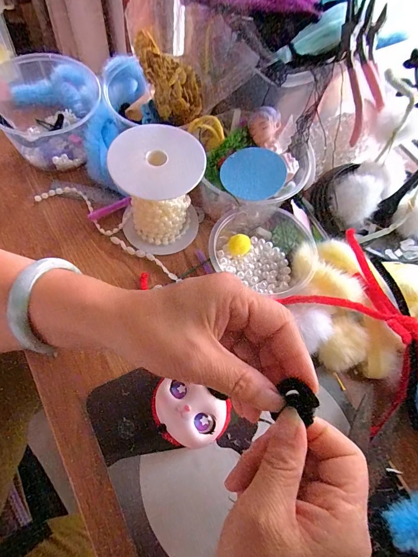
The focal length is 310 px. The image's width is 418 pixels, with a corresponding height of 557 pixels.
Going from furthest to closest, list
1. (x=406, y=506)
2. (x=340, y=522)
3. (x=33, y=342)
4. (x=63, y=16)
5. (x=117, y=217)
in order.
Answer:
(x=63, y=16)
(x=117, y=217)
(x=406, y=506)
(x=33, y=342)
(x=340, y=522)

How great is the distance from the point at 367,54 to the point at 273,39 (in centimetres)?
9.1

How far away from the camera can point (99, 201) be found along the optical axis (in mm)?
341

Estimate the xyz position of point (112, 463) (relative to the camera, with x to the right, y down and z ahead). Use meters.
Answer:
(-0.077, 0.148, 0.227)

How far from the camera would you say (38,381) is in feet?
0.833

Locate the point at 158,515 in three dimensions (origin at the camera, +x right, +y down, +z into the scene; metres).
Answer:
(-0.039, 0.182, 0.216)

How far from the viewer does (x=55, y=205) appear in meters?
0.338

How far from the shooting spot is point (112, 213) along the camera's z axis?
33.0 centimetres

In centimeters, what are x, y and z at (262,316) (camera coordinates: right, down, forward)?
(2.9, 2.2, 17.6)

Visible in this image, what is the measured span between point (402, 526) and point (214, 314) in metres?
0.227

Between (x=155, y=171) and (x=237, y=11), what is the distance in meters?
0.168

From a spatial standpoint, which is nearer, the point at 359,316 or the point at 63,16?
the point at 359,316

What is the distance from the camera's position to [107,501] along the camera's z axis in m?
0.217

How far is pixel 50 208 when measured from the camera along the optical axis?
13.21 inches

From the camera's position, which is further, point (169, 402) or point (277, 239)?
point (277, 239)

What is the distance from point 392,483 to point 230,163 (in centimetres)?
30.6

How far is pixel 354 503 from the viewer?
0.143m

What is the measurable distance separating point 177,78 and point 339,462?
36.0 cm

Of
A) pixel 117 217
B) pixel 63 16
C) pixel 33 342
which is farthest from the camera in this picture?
pixel 63 16

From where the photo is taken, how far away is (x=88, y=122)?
325 mm

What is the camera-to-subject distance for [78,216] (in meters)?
0.331

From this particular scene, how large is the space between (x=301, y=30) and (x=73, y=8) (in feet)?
4.113

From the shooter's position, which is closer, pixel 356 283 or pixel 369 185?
pixel 356 283
